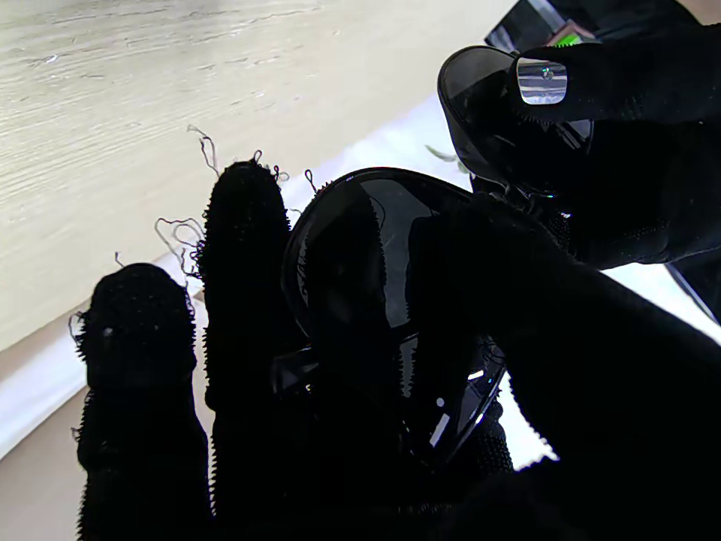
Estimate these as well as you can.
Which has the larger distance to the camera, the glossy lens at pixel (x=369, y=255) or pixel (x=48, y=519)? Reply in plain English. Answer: Between the glossy lens at pixel (x=369, y=255) and pixel (x=48, y=519), the greater distance from the camera belongs to pixel (x=48, y=519).
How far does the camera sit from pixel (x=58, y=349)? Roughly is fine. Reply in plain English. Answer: The camera sees pixel (x=58, y=349) at a depth of 16 inches.
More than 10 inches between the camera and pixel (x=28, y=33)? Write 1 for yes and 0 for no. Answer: 0
